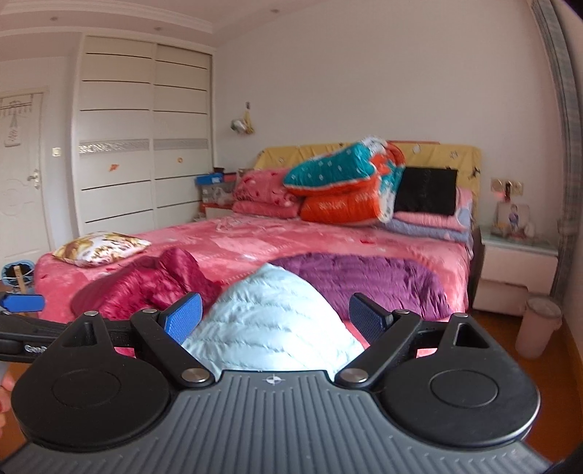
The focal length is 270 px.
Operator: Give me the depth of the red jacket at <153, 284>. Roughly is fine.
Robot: About 58 cm from the camera.
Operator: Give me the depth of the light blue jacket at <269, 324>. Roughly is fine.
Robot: About 42 cm from the camera.
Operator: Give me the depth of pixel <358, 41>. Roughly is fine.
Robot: About 172 cm from the camera.
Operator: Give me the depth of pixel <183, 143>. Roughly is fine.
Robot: About 274 cm from the camera.
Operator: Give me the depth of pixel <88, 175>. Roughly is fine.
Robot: About 200 cm from the camera.
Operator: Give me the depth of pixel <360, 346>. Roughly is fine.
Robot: About 46 cm from the camera.
